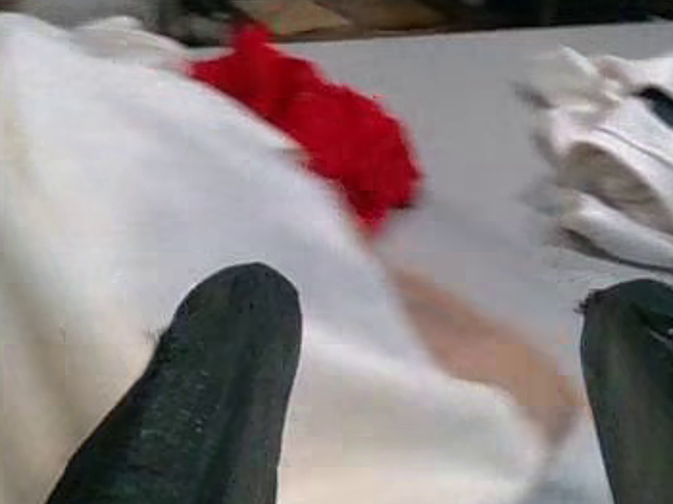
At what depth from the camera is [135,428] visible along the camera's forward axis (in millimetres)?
67

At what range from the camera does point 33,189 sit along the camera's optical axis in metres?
0.182

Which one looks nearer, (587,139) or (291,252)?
(291,252)

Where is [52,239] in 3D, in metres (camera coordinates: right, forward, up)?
(-0.060, 0.171, 0.003)

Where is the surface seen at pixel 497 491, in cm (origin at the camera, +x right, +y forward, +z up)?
(3.6, 17.3, -5.3)

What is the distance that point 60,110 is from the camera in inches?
8.25

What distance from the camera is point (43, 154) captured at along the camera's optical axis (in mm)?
192

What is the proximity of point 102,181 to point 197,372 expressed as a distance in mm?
131

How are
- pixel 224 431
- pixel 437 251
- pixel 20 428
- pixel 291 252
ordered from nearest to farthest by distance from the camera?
pixel 224 431, pixel 20 428, pixel 291 252, pixel 437 251

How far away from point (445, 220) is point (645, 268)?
102mm

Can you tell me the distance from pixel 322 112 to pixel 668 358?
335mm

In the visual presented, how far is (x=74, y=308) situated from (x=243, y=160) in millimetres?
80

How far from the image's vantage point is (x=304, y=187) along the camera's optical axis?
230mm

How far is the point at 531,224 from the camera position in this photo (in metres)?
0.406

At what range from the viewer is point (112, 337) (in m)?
0.158

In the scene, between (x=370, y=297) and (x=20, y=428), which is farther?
(x=370, y=297)

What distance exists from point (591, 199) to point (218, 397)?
36.2 cm

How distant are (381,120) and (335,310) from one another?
226 mm

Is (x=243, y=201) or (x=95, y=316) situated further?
(x=243, y=201)

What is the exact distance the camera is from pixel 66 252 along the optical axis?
0.170m

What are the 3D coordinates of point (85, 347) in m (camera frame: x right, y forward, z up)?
(-0.049, 0.156, -0.019)

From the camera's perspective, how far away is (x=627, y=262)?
0.377 metres

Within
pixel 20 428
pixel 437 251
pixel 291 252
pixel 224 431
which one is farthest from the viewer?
pixel 437 251
